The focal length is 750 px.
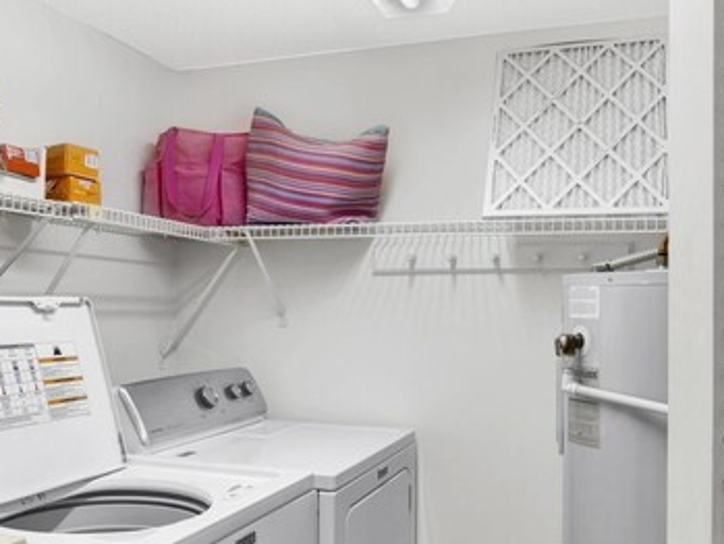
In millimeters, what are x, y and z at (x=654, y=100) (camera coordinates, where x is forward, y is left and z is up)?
(2618, -979, 571)

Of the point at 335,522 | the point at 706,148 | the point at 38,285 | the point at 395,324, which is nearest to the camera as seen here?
the point at 706,148

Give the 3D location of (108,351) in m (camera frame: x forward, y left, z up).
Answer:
(2.89, 1.01, -0.32)

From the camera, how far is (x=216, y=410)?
2745mm

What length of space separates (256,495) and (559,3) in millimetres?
1986

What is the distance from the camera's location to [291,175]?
2.90 meters

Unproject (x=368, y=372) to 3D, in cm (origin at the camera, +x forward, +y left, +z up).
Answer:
(304, -2, -41)

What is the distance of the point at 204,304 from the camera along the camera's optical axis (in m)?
3.26

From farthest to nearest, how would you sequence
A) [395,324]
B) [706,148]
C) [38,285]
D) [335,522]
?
[395,324], [38,285], [335,522], [706,148]

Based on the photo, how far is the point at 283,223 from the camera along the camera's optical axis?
2920 mm

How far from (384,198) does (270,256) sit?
0.55 meters

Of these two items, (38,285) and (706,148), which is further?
(38,285)

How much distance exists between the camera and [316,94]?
3.18m

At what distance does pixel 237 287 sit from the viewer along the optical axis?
3.24m

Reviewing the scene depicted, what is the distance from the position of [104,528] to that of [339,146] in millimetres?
1639

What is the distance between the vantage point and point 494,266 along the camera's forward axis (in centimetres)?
293

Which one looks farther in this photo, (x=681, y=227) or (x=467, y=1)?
(x=467, y=1)

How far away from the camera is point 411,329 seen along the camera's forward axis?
9.84 feet

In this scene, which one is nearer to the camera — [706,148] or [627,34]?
[706,148]

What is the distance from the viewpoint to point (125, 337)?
9.82ft

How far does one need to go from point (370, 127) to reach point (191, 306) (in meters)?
1.10

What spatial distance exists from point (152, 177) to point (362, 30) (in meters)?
1.04

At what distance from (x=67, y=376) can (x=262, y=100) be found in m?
1.61
